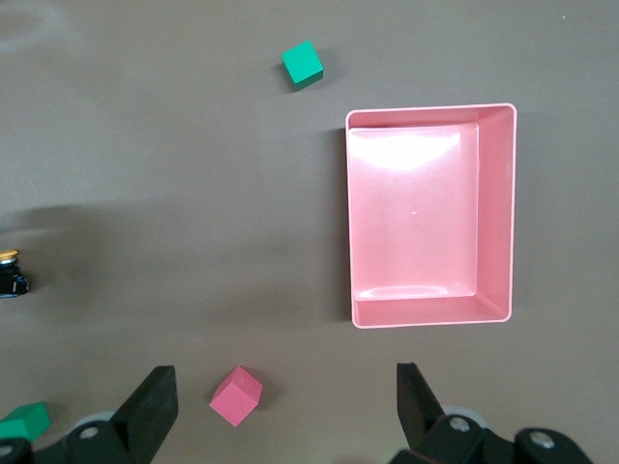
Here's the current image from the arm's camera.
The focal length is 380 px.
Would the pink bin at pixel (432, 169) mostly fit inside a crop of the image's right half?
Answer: yes
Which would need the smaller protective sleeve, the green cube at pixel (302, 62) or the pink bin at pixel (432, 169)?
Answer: the green cube
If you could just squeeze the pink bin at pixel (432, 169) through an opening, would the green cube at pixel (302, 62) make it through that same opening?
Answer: yes
